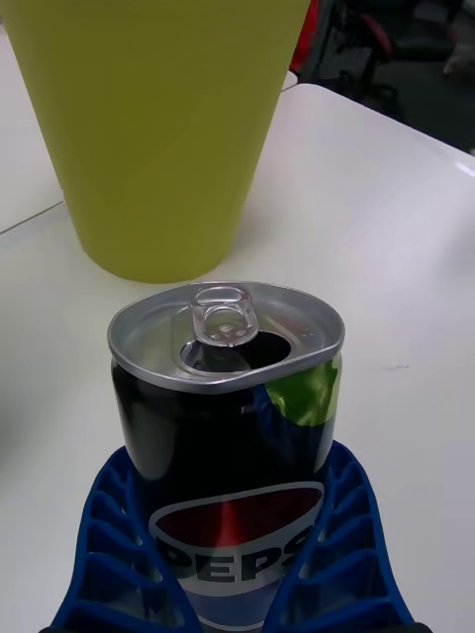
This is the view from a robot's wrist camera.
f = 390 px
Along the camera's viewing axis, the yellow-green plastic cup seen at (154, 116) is 0.227 m out.
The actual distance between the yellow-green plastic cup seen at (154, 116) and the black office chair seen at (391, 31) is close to 2.026 m.
